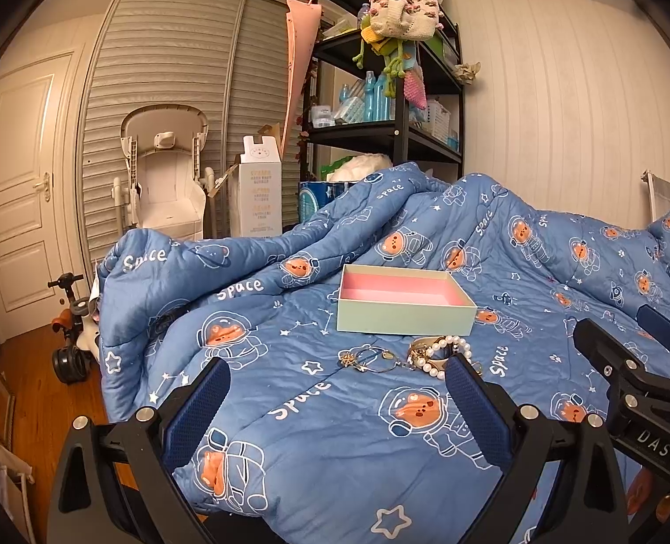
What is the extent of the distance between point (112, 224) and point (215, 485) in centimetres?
133.8

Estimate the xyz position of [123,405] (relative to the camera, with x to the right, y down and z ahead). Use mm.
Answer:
(-267, 164, 228)

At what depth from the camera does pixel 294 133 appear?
1.082 m

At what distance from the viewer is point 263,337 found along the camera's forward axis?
31.8 centimetres

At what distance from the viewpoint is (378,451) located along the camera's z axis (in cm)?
17.5

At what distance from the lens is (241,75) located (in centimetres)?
130.2

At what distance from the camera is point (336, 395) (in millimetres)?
244

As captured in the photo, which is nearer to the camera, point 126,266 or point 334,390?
point 334,390

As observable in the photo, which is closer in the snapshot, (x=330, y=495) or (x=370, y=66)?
(x=330, y=495)

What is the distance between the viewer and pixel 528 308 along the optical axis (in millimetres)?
438

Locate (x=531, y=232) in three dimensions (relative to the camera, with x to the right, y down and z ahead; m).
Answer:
(0.465, -0.098, 0.514)

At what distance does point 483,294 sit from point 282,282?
398 millimetres

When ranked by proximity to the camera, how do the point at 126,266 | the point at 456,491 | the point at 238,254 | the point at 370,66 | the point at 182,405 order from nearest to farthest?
the point at 182,405 → the point at 456,491 → the point at 126,266 → the point at 238,254 → the point at 370,66

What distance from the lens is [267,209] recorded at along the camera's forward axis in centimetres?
69.8

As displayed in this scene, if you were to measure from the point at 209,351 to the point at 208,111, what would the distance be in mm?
1523

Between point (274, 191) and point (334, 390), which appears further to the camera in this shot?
point (274, 191)

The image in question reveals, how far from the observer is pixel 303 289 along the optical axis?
18.62 inches

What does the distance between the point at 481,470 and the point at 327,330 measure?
26.3 centimetres

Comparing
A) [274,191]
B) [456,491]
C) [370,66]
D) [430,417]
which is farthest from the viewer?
[370,66]

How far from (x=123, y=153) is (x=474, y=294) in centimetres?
146.9

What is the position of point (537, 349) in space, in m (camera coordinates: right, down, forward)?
(0.302, 0.114, 0.307)

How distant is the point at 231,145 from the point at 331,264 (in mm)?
1352

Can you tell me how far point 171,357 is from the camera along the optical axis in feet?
0.862
